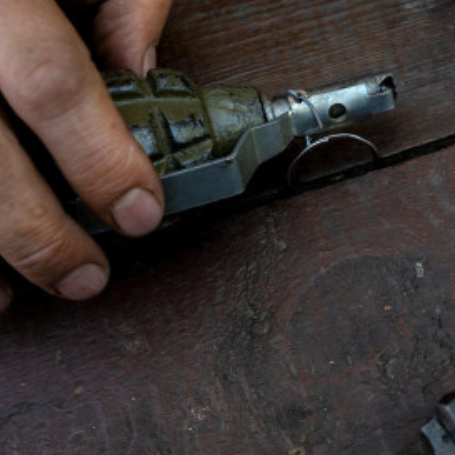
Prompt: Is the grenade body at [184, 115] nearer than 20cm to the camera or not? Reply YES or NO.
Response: NO.

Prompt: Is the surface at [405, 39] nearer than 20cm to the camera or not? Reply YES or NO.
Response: NO.

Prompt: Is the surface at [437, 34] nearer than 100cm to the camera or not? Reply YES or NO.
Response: YES.

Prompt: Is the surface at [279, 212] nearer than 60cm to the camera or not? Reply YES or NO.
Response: YES.

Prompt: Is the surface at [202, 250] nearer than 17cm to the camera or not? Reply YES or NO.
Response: NO.

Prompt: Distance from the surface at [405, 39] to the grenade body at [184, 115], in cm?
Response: 9.8cm.

